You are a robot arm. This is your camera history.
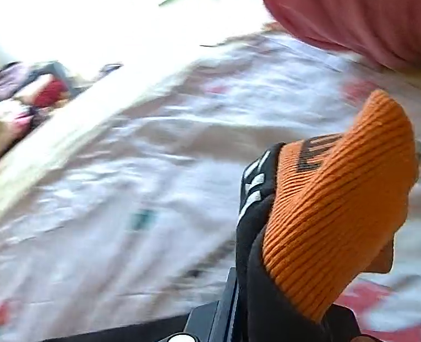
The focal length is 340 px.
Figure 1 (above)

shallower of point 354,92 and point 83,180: point 354,92
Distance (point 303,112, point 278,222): 318 millimetres
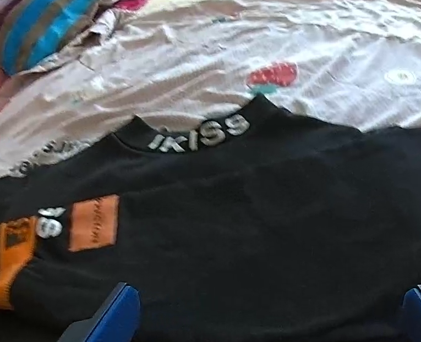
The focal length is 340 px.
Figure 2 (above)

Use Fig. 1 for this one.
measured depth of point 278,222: 72 millimetres
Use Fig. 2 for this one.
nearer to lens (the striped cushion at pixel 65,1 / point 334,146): point 334,146
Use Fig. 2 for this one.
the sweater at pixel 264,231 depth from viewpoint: 208 millimetres
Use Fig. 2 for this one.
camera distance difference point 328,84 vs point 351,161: 113 millimetres
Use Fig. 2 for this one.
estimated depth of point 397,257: 160 millimetres
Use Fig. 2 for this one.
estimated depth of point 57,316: 183 millimetres
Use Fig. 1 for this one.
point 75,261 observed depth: 379 millimetres
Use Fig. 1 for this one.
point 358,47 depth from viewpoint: 371 millimetres
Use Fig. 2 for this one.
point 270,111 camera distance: 290 millimetres
